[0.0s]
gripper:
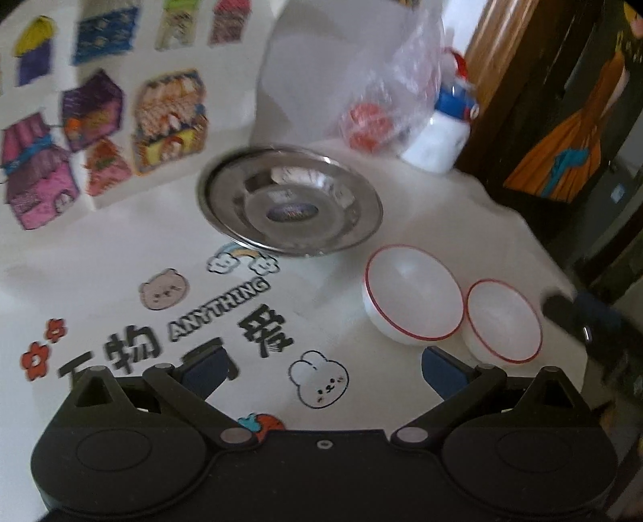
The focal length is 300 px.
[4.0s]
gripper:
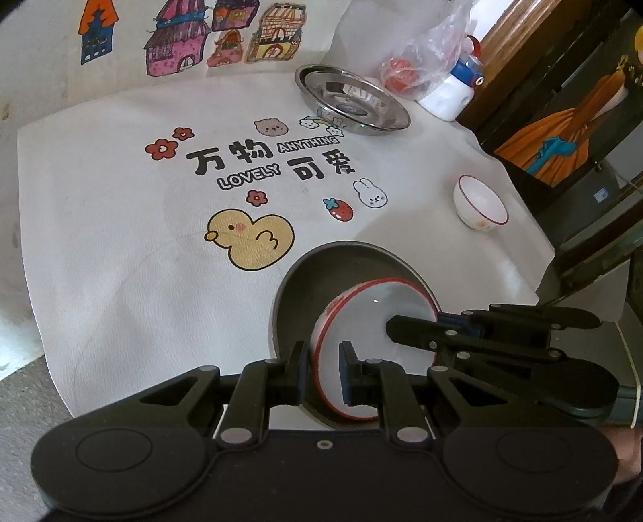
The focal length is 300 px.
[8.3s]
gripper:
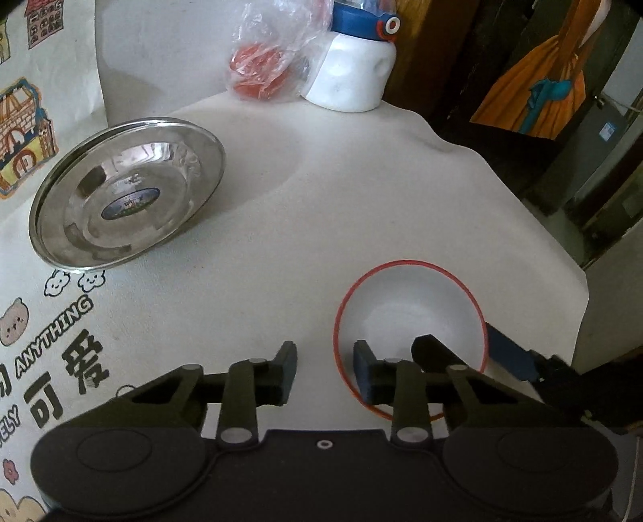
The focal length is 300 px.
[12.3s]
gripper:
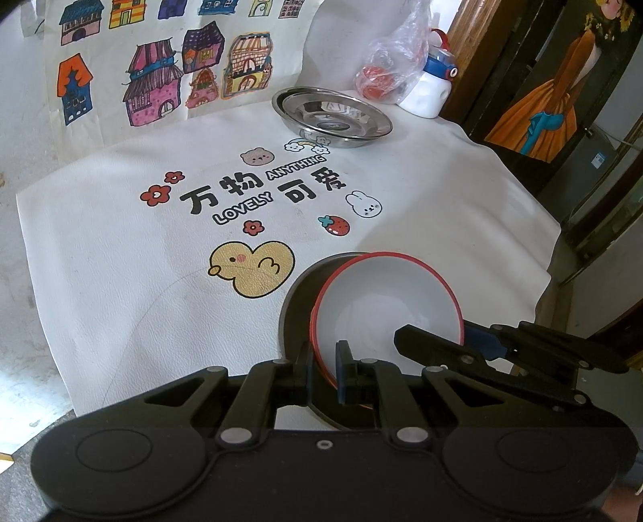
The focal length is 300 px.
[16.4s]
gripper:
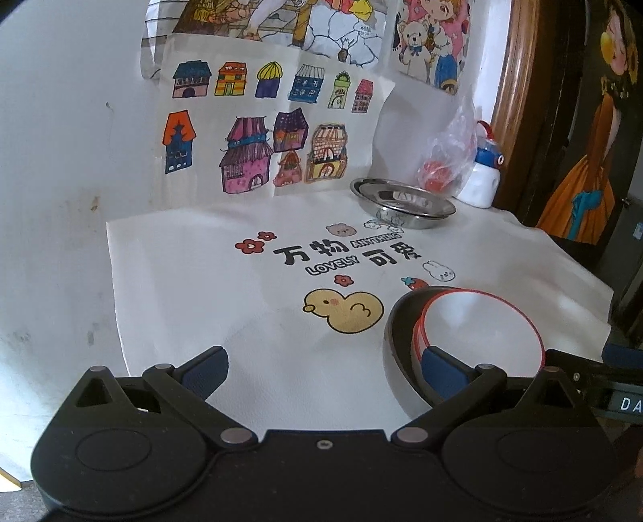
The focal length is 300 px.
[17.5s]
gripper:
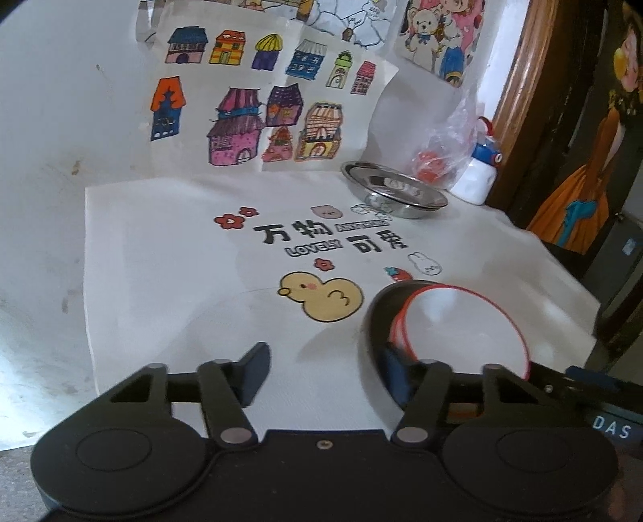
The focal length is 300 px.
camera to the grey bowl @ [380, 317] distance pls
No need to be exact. I'd estimate 6 in.
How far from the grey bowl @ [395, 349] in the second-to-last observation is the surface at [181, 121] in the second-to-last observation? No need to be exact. Around 14 in.
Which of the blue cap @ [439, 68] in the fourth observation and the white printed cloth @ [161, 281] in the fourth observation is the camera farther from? Probably the blue cap.
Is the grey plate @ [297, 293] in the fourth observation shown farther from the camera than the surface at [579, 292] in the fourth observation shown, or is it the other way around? The surface at [579, 292] in the fourth observation shown is deeper.
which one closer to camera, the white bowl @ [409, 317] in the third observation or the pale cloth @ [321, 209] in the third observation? The white bowl sits closer.
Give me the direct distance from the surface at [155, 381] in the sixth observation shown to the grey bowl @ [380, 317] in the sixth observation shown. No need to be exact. Close to 5 in.
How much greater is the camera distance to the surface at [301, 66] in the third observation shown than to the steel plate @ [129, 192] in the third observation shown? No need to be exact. By about 3 in.
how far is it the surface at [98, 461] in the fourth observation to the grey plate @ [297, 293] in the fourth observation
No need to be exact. Just about 6 in.
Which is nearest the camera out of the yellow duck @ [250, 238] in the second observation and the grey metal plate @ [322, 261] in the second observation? Pretty sure it's the grey metal plate.
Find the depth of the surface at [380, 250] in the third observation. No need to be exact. About 9 in from the camera.
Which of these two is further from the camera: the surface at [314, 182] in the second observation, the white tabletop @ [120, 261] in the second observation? I'd go with the surface at [314, 182] in the second observation.
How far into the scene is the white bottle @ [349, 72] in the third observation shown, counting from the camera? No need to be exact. The camera is 11 in from the white bottle @ [349, 72] in the third observation shown.
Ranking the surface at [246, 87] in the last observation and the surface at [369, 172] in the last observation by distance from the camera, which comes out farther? The surface at [369, 172] in the last observation is the more distant one.
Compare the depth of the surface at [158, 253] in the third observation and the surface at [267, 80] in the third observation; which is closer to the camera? The surface at [158, 253] in the third observation, I think.
